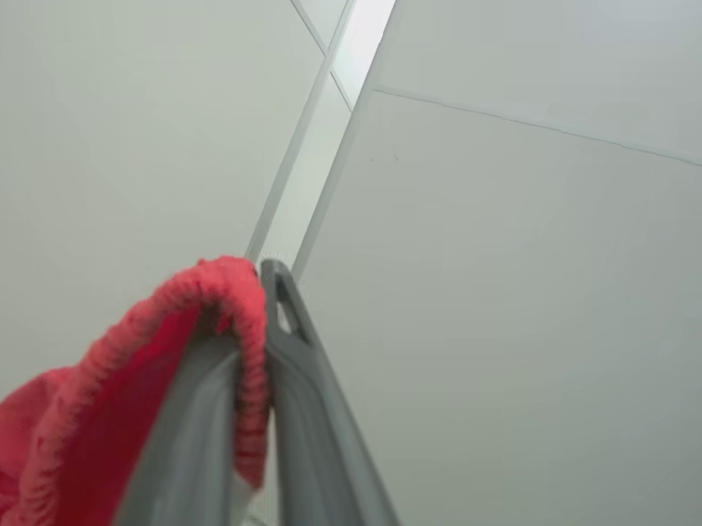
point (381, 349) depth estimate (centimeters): 76.5
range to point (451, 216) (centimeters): 77.3
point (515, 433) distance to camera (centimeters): 72.5
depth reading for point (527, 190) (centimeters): 76.0
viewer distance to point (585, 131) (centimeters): 75.6
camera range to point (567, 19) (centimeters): 77.2
